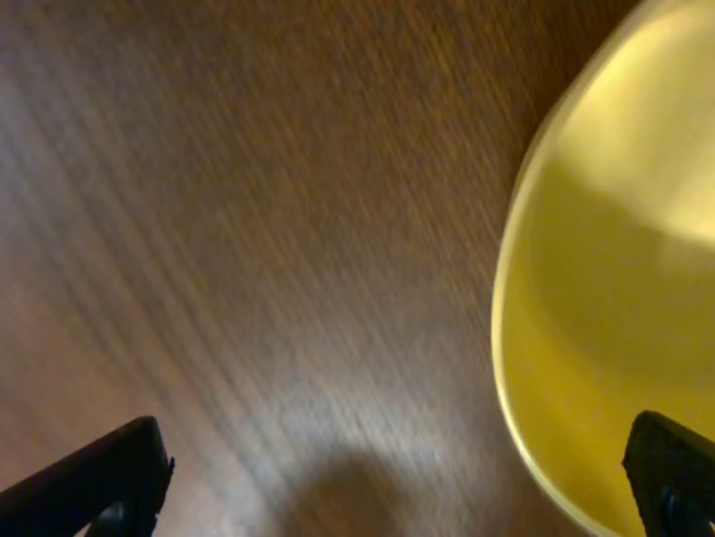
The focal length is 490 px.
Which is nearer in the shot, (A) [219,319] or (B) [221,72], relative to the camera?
(B) [221,72]

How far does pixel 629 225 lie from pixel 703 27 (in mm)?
45

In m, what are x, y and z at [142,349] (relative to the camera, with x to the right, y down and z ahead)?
(-0.060, 0.023, 0.141)

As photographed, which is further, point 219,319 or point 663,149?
point 219,319

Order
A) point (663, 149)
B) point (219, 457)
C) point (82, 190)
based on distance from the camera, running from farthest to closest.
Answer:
1. point (219, 457)
2. point (82, 190)
3. point (663, 149)

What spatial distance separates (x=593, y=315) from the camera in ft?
0.403

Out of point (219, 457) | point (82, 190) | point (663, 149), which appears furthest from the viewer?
point (219, 457)

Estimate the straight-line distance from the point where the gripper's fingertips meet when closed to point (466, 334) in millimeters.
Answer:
44

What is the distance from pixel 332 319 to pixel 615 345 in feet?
0.254

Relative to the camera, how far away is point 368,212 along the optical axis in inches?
4.76

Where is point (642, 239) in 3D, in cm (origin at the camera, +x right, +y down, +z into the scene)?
(7.2, -0.7, 11.5)

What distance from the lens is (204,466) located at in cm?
15.5

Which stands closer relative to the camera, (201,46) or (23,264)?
(201,46)

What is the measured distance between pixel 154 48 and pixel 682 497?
0.137 metres

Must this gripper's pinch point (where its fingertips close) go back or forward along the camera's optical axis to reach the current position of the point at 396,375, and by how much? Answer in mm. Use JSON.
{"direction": "forward", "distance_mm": 42}

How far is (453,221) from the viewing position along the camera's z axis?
0.393 feet

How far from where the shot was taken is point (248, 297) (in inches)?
5.20

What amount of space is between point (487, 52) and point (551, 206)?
3.9 centimetres

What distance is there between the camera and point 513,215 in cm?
11.4

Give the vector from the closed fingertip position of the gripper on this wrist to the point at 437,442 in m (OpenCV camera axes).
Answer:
(0.016, 0.018, 0.049)

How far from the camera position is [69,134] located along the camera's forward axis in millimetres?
122

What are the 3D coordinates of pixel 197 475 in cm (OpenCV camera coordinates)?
(-5.0, 6.5, 15.6)

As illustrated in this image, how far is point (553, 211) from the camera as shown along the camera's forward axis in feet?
0.373

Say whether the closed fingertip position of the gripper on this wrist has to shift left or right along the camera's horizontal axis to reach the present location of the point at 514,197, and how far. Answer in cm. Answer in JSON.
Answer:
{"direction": "right", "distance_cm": 3.0}

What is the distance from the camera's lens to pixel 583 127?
10.6 cm

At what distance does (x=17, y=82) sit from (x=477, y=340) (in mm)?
128
